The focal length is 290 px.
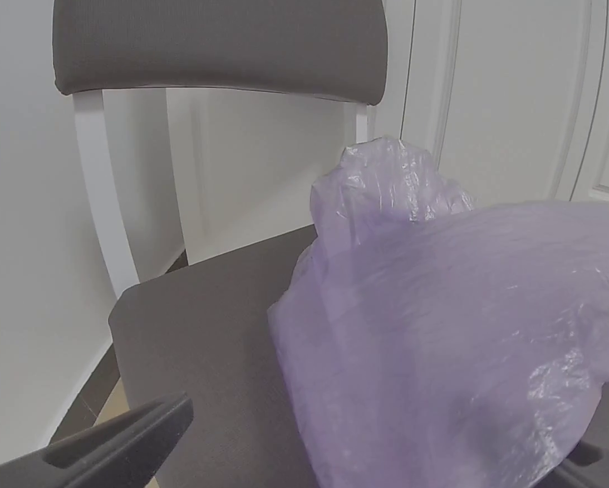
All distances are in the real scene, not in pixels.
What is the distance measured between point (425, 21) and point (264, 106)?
0.952 ft

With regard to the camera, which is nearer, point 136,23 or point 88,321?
point 136,23

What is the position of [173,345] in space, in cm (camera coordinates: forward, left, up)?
(18.4, 9.1, -6.9)

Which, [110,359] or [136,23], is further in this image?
[110,359]

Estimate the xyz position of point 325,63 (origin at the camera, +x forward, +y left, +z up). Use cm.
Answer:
(29.5, -2.2, 20.3)

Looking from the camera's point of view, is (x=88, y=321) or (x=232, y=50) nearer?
(x=232, y=50)

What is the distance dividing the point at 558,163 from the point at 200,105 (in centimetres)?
67.2

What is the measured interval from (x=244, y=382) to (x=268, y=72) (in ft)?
0.87

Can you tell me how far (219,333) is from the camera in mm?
196

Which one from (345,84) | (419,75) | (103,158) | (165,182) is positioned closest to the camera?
(103,158)

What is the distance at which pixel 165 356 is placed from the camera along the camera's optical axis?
0.572 feet

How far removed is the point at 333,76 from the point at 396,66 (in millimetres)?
163

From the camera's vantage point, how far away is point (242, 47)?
0.23 metres

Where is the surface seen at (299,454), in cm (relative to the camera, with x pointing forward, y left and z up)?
(12.0, 0.4, -10.2)

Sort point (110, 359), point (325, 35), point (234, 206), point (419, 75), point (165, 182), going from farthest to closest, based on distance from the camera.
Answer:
point (165, 182)
point (110, 359)
point (234, 206)
point (419, 75)
point (325, 35)

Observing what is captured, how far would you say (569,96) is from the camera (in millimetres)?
375

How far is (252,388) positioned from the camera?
0.16 meters

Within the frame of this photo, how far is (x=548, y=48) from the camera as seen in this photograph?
345mm

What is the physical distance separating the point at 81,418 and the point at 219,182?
560mm

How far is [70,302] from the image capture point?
1.573 feet

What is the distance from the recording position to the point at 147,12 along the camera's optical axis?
0.547 ft

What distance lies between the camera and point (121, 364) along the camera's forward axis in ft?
0.55

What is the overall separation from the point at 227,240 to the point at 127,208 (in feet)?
1.04
